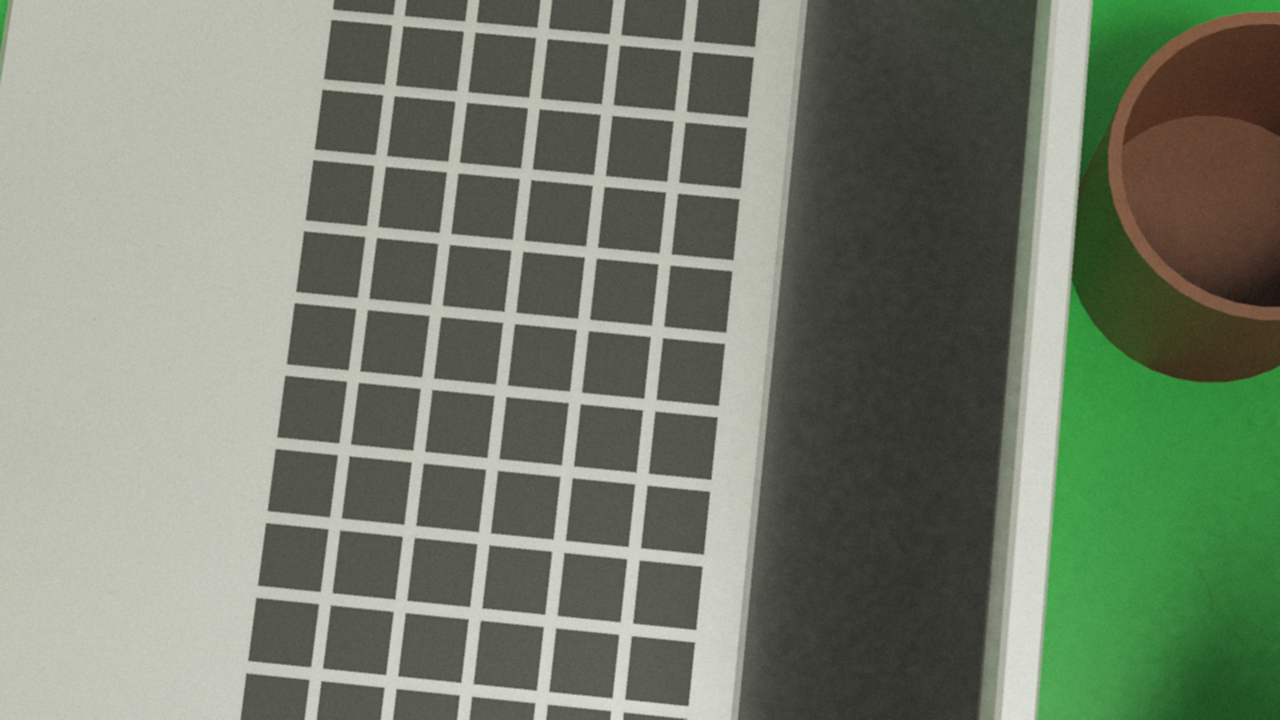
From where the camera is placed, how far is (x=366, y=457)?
67.3cm

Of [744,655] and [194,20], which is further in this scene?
[194,20]

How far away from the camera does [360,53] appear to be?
692 mm

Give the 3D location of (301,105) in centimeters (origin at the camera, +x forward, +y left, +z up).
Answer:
(69.1, 8.8, 6.6)

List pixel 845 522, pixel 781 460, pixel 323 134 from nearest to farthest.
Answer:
pixel 845 522
pixel 781 460
pixel 323 134

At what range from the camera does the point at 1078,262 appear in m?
0.671

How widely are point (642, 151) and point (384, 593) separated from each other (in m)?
0.131

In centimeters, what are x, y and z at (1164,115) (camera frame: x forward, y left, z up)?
(68.0, -13.5, 6.3)

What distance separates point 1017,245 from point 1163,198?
202 millimetres

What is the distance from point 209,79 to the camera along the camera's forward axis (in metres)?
0.693

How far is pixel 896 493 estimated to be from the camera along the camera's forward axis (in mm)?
546

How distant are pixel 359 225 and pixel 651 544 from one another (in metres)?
0.112

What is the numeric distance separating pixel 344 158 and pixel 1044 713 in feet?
0.749

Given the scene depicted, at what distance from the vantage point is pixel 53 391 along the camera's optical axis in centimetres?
68.0

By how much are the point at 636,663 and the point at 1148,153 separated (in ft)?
0.614

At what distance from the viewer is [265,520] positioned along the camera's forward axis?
67.1 centimetres

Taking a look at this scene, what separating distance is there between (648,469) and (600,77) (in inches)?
4.07

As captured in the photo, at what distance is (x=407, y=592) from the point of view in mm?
666

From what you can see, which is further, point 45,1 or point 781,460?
point 45,1

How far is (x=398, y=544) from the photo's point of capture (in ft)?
2.191

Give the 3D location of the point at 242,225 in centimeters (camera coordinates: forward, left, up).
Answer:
(68.6, 10.3, 3.5)

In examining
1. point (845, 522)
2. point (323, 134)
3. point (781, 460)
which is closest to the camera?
point (845, 522)
